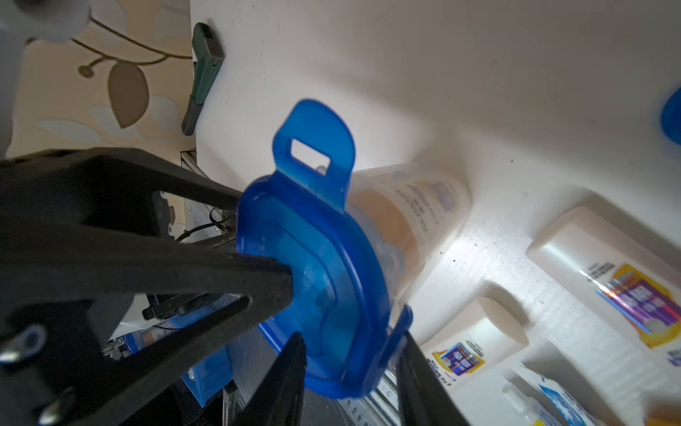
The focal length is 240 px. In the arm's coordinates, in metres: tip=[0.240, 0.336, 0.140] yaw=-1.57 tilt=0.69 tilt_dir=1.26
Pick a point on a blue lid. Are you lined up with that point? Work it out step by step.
Blue lid: pixel (296, 227)
Spot straight below the gripper: (347, 344)
Error right in the picture ~ -0.016 m
Error up in the picture ~ 0.045 m
Picture right, in the arm's axes = (cos(yaw), sin(yaw)) = (cos(-1.57), sin(-1.57)) = (0.001, -1.000)
Picture up, in the arm's axes = (-sin(yaw), cos(yaw)) = (1.000, 0.001)
Move = error right * picture right + error up * picture up = -0.016 * (0.001, -1.000) + 0.045 * (1.000, 0.001) = (0.045, 0.016) m
New position = tip + move = (0.240, 0.336) + (0.045, 0.016) = (0.285, 0.352) m
Distance to move = sqrt(0.045**2 + 0.016**2) = 0.048 m
Lined up (within 0.02 m)? 0.048 >= 0.02, so no
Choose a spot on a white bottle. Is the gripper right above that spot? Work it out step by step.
White bottle: pixel (483, 336)
Spot straight below the gripper: (347, 344)
Error right in the picture ~ 0.037 m
Error up in the picture ~ -0.054 m (as if seen from straight overhead; perspective puts the point's pixel above the landing spot)
Picture right, in the arm's axes = (cos(yaw), sin(yaw)) = (cos(-1.57), sin(-1.57)) = (0.001, -1.000)
Picture up, in the arm's axes = (-sin(yaw), cos(yaw)) = (1.000, 0.001)
Move = error right * picture right + error up * picture up = 0.037 * (0.001, -1.000) + (-0.054) * (1.000, 0.001) = (-0.054, -0.037) m
New position = tip + move = (0.240, 0.336) + (-0.054, -0.037) = (0.186, 0.299) m
Distance to move = sqrt((-0.054)**2 + (-0.037)**2) = 0.065 m
Lined up (within 0.02 m)? 0.065 >= 0.02, so no
